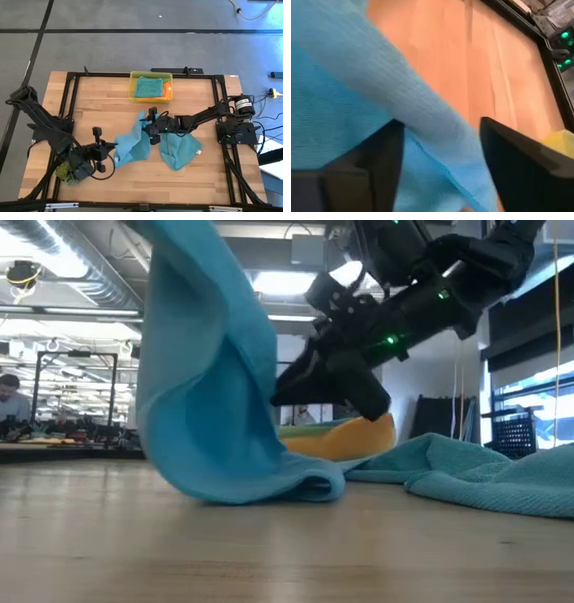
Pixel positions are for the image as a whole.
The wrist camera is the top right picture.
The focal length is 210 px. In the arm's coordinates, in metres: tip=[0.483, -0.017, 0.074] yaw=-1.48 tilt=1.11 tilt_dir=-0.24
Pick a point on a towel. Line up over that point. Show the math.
Towel: pixel (425, 126)
Going straight down, the gripper lands at: (440, 130)
Error right in the picture ≈ -0.011 m
Error up in the picture ≈ -0.002 m
Picture right, in the arm's axes = (cos(yaw), sin(yaw)) = (cos(-1.48), sin(-1.48)) = (0.091, -0.996)
Picture up, in the arm's axes = (-sin(yaw), cos(yaw)) = (0.996, 0.091)
Move = error right × picture right + error up × picture up = -0.011 × (0.091, -0.996) + (-0.002) × (0.996, 0.091) = (-0.003, 0.011) m
Goal = tip + move = (0.483, -0.017) + (-0.003, 0.011) = (0.480, -0.006) m
Distance to move = √((-0.003)² + 0.011²) = 0.011 m
Lined up already (within 0.02 m)? 0.011 < 0.02, so yes
